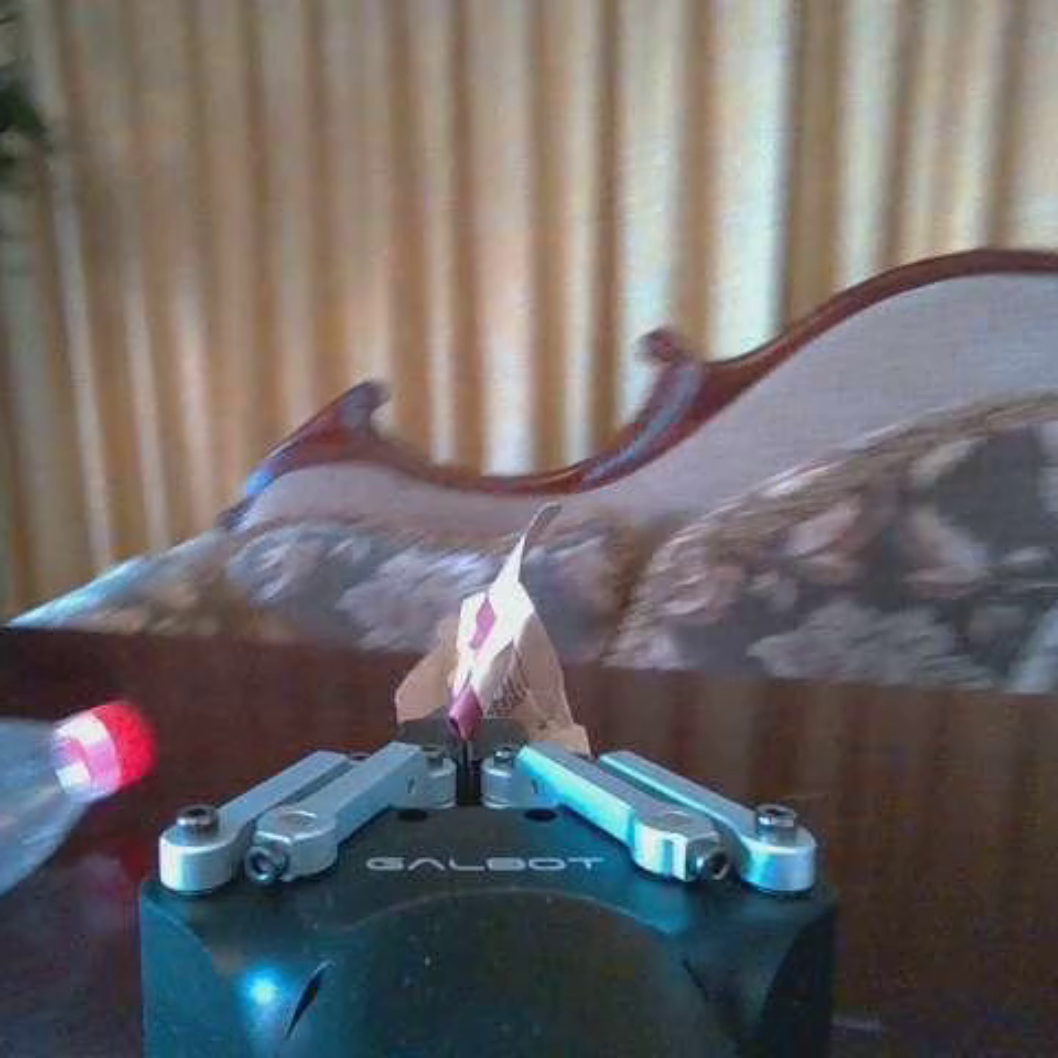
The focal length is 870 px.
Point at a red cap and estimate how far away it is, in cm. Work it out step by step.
Location: (106, 739)
Edges: (63, 764), (150, 732)
Apparent size = √((150 − 63)² + (764 − 732)²) = 93 px
Real size ≈ 3.3 cm
Depth = focal length × real size ÷ apparent size = 870 × 3.3 ÷ 93 = 30.9 cm
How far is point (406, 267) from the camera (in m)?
2.158
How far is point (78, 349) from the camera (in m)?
2.466
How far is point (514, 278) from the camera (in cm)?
208.8
